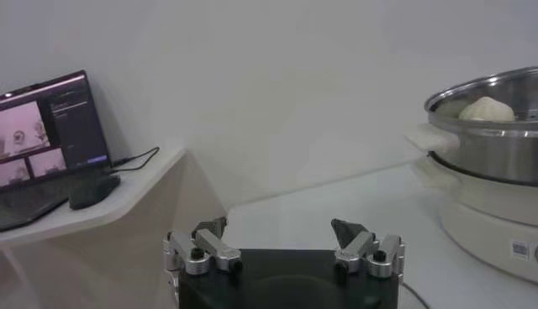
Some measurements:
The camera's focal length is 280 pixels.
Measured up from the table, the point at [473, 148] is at eighteen centimetres.
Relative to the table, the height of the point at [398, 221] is zero centimetres.
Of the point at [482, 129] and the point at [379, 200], the point at [379, 200] is lower.
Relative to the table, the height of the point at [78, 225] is twenty centimetres.
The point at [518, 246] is six centimetres above the table.
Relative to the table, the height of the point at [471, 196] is eleven centimetres.
